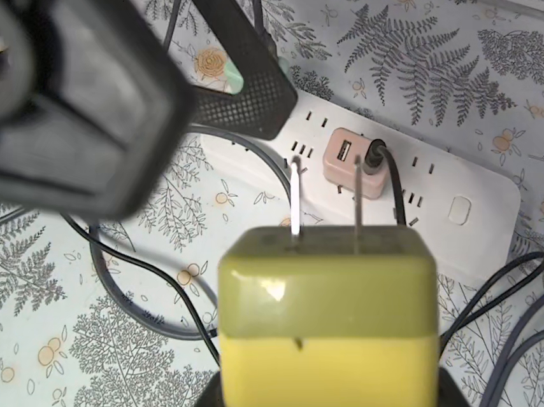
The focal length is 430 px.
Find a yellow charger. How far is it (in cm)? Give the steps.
Position in the image: (329, 294)
Edge pixels: (221, 364), (437, 364)
Span in pixels = 437 − 221 = 216 px
Actual span ≈ 4.0 cm
Depth = focal length × actual span ÷ span in pixels = 430 × 4.0 ÷ 216 = 8.0 cm
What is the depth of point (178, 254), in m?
0.31
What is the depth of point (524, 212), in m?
0.33
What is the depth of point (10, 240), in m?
0.31
